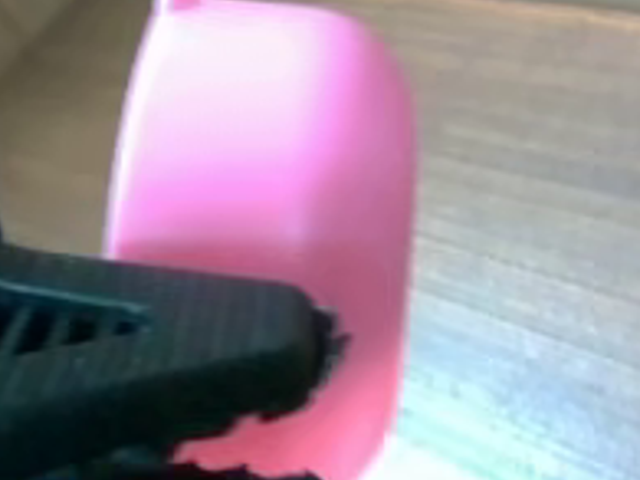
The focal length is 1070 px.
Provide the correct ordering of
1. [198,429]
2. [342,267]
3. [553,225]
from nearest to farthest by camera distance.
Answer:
[198,429], [342,267], [553,225]

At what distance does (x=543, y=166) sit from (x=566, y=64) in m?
0.066

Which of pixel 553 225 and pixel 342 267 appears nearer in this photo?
pixel 342 267

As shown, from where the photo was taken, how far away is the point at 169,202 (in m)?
0.114

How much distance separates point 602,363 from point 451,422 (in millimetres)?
61

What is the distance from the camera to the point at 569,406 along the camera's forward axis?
0.443 m

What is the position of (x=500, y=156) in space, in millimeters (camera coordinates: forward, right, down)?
(542, 82, -40)

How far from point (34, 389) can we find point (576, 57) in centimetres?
50.4

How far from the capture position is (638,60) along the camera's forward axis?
542mm

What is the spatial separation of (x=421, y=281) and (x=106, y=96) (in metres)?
0.320

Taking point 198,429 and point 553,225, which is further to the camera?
point 553,225

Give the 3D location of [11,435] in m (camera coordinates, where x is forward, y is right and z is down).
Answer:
(0.087, -0.026, 0.017)

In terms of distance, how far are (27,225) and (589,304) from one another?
1.211 feet

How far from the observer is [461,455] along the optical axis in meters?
0.447

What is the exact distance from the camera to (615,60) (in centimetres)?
54.8

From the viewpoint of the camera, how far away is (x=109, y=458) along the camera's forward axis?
9.2 centimetres

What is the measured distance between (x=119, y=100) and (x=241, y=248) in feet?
2.082

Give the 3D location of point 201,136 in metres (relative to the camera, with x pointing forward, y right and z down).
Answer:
(0.116, -0.013, -0.011)

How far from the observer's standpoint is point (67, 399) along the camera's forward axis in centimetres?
9.0

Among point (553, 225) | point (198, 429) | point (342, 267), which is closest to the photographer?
point (198, 429)

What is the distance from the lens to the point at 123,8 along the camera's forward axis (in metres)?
0.809

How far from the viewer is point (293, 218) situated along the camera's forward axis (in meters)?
0.114
